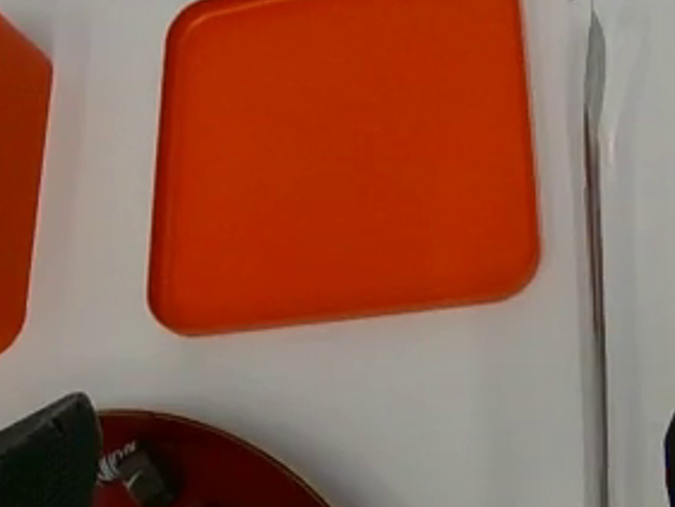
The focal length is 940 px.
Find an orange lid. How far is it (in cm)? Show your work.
Location: (347, 164)
Edges: (157, 158), (527, 116)
Apparent span = √((527 − 157)² + (158 − 116)²) = 372 px
Actual span ≈ 18.7 cm
Depth = focal length × actual span / apparent span = 940 × 18.7 / 372 = 47.3 cm
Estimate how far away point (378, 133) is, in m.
0.45
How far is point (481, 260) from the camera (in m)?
0.41
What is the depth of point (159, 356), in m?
0.45
